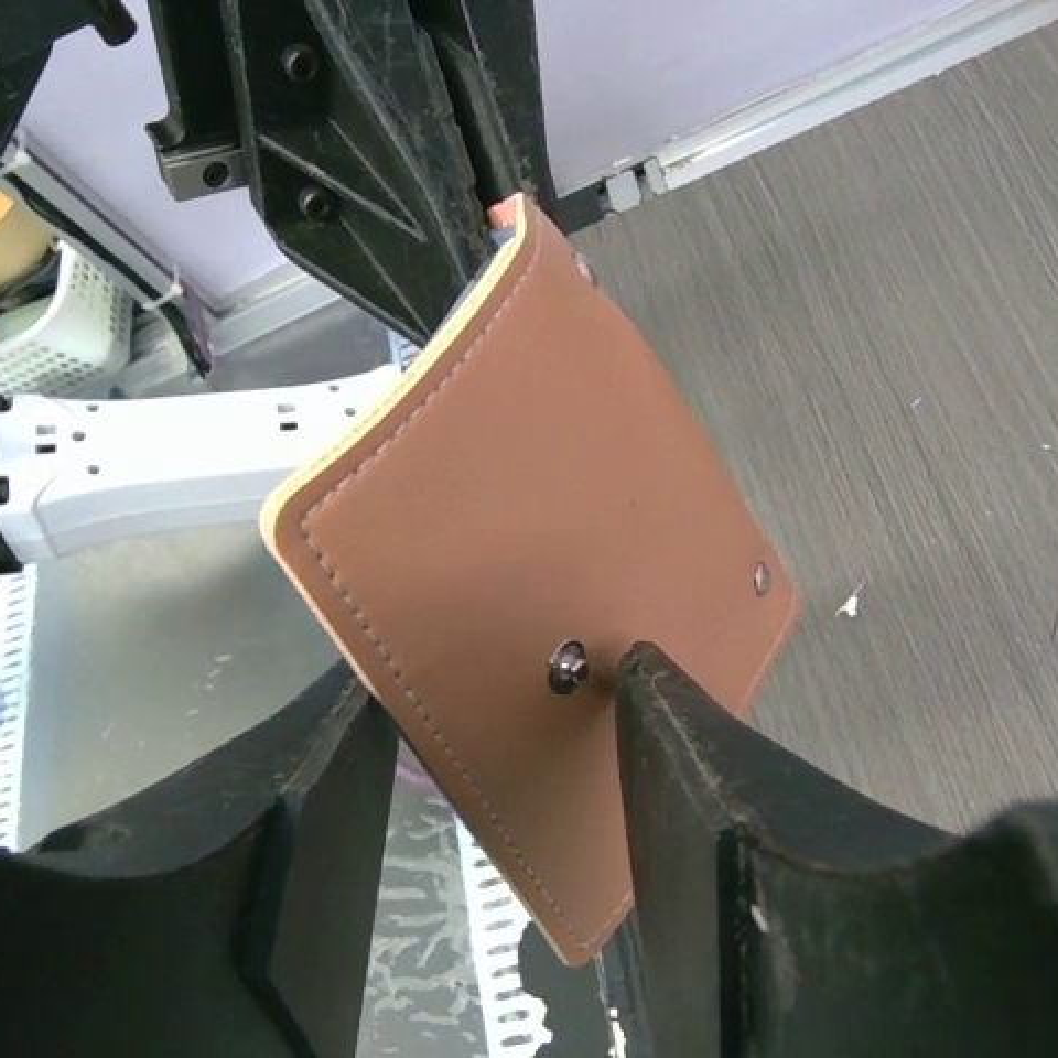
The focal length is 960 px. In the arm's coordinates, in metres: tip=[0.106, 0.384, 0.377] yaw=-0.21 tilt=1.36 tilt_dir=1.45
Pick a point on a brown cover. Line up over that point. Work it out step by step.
Brown cover: pixel (516, 519)
Going straight down, the gripper lands at: (502, 656)
Offset right in the picture ~ 0.015 m
Offset up in the picture ~ 0.007 m
Picture right, in the arm's axes = (cos(yaw), sin(yaw)) = (cos(-0.21), sin(-0.21)) = (0.978, -0.208)
Picture up, in the arm's axes = (-sin(yaw), cos(yaw)) = (0.208, 0.978)
Move = offset right * picture right + offset up * picture up = 0.015 * (0.978, -0.208) + 0.007 * (0.208, 0.978) = (0.016, 0.004) m
New position = tip + move = (0.106, 0.384) + (0.016, 0.004) = (0.122, 0.388) m
Distance to move = sqrt(0.016**2 + 0.004**2) = 0.016 m
Lined up already (within 0.02 m)? 0.016 < 0.02, so yes
